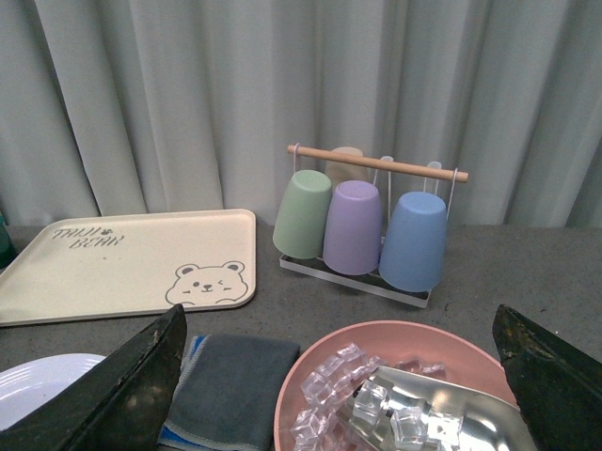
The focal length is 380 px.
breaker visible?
No
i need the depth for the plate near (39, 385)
Looks like 0.394 metres.
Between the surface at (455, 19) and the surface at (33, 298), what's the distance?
Around 0.731 metres, point to point.
